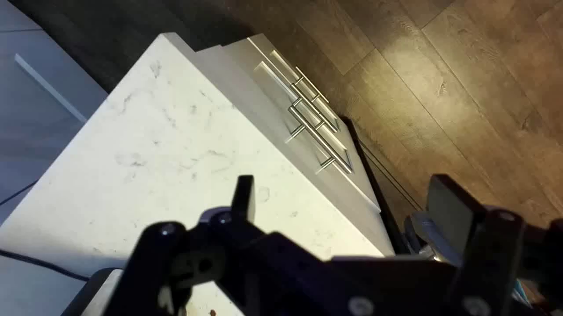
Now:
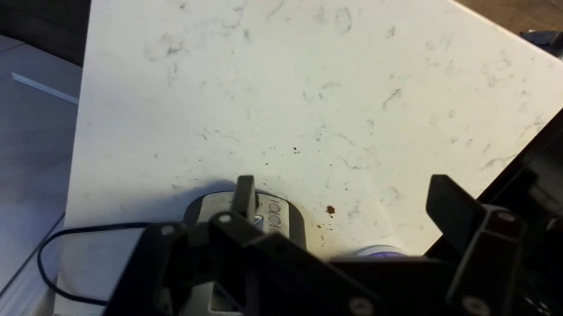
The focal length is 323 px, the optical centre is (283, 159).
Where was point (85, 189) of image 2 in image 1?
[21, 224]
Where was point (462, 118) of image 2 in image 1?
hidden
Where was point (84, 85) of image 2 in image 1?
[59, 158]
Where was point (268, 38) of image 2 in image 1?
[207, 183]
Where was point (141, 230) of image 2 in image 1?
[52, 270]
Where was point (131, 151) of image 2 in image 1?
[73, 212]
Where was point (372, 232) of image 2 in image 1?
out of view
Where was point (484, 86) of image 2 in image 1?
hidden
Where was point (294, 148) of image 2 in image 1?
hidden
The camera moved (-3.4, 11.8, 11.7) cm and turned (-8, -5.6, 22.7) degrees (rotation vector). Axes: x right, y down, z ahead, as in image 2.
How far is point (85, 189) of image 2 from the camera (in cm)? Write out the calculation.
In image 1: (21, 224)
Lens distortion: small
With the camera's turn undone = (21, 224) rotated by (8, 5.6, -22.7) degrees = (109, 257)
Shift in y = 257 - 189 = 68 px
Pixels from centre = 257 - 159 = 98 px
Depth = (focal length * move down - pixels from centre * move ahead) / shift = (323 * 11.8 - 98 * 11.7) / 68 = (3811.4 - 1146.6) / 68 = 2664.8 / 68 = 39.2 cm
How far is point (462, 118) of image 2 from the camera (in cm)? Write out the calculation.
In image 1: hidden, so can't triangulate
Estimated depth ~ 36.2 cm
